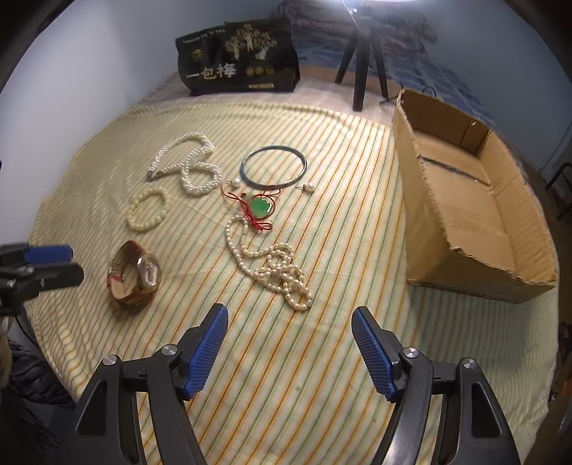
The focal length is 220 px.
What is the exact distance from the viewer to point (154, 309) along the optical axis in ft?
0.516

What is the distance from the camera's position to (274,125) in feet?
0.854

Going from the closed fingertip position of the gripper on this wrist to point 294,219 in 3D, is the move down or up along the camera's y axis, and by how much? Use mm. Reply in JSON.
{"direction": "up", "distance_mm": 62}

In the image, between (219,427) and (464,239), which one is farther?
(464,239)

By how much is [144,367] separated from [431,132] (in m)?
0.395

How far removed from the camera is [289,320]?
0.152 metres

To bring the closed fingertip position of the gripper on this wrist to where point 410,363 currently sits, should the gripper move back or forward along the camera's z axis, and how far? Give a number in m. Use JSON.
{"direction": "back", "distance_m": 0.068}

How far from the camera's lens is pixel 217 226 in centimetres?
19.0

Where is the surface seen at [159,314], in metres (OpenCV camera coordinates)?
(-0.107, 0.055, 0.155)

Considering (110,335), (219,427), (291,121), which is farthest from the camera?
(291,121)

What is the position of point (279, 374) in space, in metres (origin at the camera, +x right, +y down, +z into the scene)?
(-0.006, 0.087, 0.134)

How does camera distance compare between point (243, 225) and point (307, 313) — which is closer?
point (307, 313)

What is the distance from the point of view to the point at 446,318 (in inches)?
5.54

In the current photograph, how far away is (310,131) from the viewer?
0.823 feet

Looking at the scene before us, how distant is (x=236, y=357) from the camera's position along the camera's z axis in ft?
0.459

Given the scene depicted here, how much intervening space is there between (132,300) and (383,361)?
186mm

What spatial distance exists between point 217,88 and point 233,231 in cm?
34.7

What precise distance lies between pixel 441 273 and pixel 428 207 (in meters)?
0.044

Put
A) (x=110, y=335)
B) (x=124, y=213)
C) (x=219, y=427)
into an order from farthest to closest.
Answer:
1. (x=124, y=213)
2. (x=110, y=335)
3. (x=219, y=427)

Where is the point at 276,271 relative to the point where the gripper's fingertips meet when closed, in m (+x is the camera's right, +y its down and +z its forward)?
(-0.010, -0.019, 0.036)

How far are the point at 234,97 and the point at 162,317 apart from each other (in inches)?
14.58

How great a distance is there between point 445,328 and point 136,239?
30.1 centimetres

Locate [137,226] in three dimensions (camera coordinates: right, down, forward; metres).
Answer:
(-0.159, -0.023, 0.193)

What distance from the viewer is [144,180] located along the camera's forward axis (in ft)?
0.758

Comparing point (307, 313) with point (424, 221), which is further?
point (307, 313)

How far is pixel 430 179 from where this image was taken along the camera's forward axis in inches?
8.05

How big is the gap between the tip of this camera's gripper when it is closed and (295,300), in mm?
29
